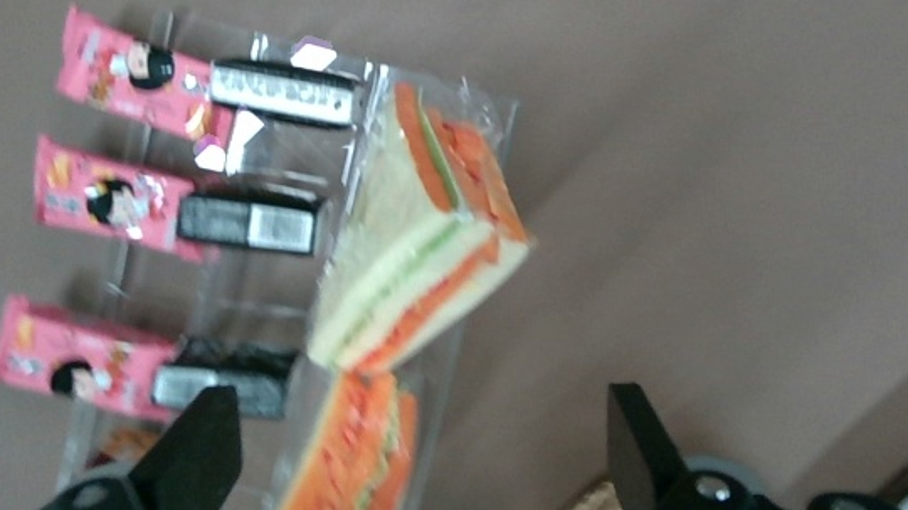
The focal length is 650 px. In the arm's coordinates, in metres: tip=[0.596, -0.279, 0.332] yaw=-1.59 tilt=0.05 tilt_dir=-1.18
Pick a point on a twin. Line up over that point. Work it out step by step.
Twin: pixel (429, 228)
Spot straight below the gripper: (435, 274)
Error right in the image ≈ -0.001 m
Error up in the image ≈ 0.023 m
Image right, in the arm's axes = (cos(yaw), sin(yaw)) = (cos(-1.59), sin(-1.59)) = (-0.019, -1.000)
Image up, in the arm's axes = (-sin(yaw), cos(yaw)) = (1.000, -0.019)
Move = error right × image right + error up × image up = -0.001 × (-0.019, -1.000) + 0.023 × (1.000, -0.019) = (0.023, 0.001) m
Goal = tip + move = (0.596, -0.279) + (0.023, 0.001) = (0.619, -0.278) m
Length of the move = √(0.023² + 0.001²) = 0.023 m
Already lined up (within 0.02 m)? 0.023 ≥ 0.02, so no
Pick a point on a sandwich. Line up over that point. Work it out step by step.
Sandwich: pixel (347, 472)
Spot straight below the gripper: (435, 274)
Error right in the image ≈ -0.043 m
Error up in the image ≈ -0.097 m
Image right, in the arm's axes = (cos(yaw), sin(yaw)) = (cos(-1.59), sin(-1.59)) = (-0.019, -1.000)
Image up, in the arm's axes = (-sin(yaw), cos(yaw)) = (1.000, -0.019)
Move = error right × image right + error up × image up = -0.043 × (-0.019, -1.000) + (-0.097) × (1.000, -0.019) = (-0.096, 0.045) m
Goal = tip + move = (0.596, -0.279) + (-0.096, 0.045) = (0.500, -0.234) m
Length of the move = √((-0.096)² + 0.045²) = 0.106 m
Already lined up (within 0.02 m)? 0.106 ≥ 0.02, so no
